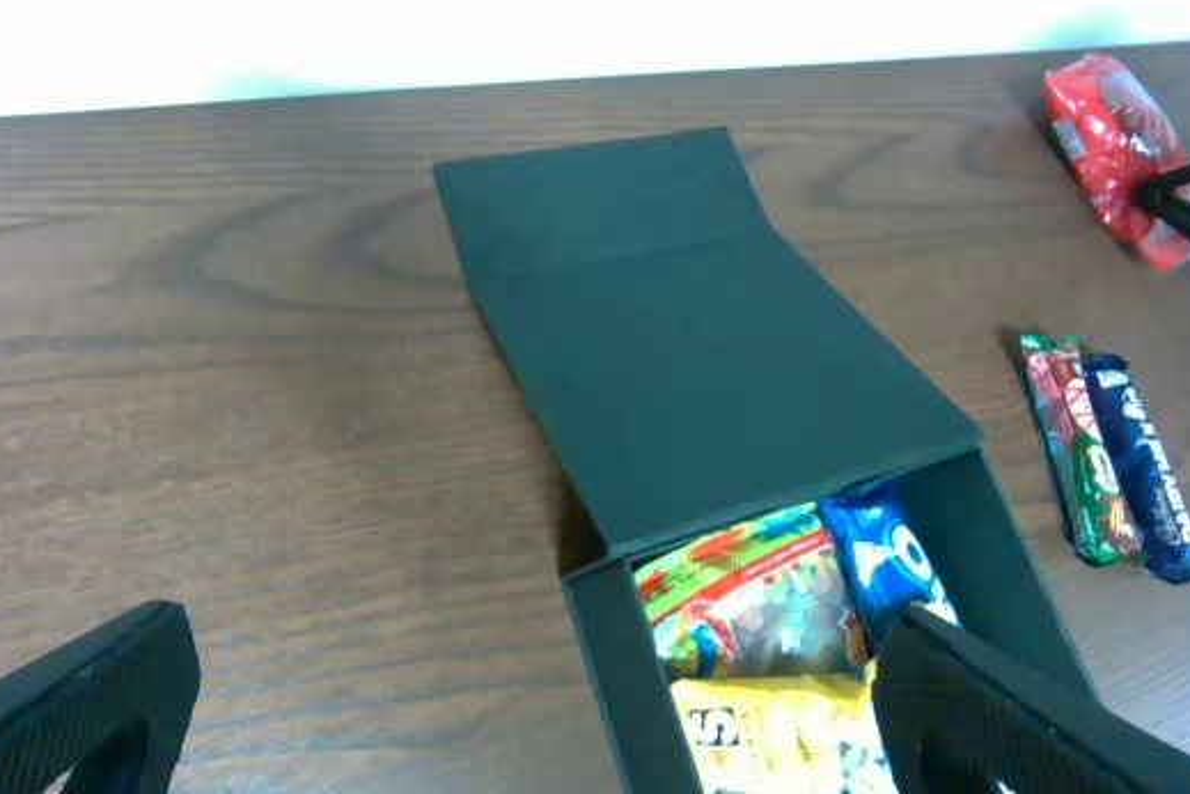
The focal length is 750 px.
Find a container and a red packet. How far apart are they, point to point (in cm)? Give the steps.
Container: at (711, 333), depth ≈ 39.0 cm
Red packet: at (1106, 154), depth ≈ 53.2 cm
Difference across the image ≈ 35.0 cm
Depth difference = 53.2 − 39.0 = 14.2 cm
Total distance = √(difference across the image² + depth difference²) = √(35.0² + 14.2²) = 37.8 cm
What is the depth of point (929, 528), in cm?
38.2
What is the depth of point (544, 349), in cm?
37.4
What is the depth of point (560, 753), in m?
0.340
